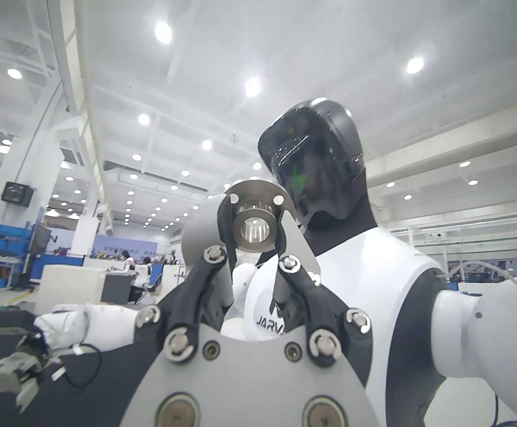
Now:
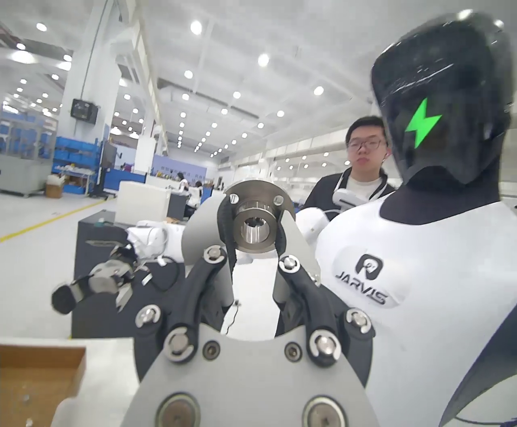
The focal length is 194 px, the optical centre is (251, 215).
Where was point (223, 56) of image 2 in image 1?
[169, 142]
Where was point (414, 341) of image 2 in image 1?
hidden
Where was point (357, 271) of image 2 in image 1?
[270, 312]
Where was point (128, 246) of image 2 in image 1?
[38, 335]
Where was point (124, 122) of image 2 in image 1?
[64, 203]
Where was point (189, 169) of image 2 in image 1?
[137, 246]
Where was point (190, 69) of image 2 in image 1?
[138, 153]
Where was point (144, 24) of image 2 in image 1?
[92, 114]
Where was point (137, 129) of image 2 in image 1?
[78, 209]
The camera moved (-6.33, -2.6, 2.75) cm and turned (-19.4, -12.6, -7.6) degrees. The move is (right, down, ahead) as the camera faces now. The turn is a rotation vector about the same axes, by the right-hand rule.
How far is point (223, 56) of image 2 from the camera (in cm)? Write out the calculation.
Match in image 1: (169, 142)
Lens distortion: too large to triangulate
Depth by eye ~ 527.7 cm
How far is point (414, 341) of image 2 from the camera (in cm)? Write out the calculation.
Match in image 1: hidden, so can't triangulate
Depth by eye ~ 18.7 cm
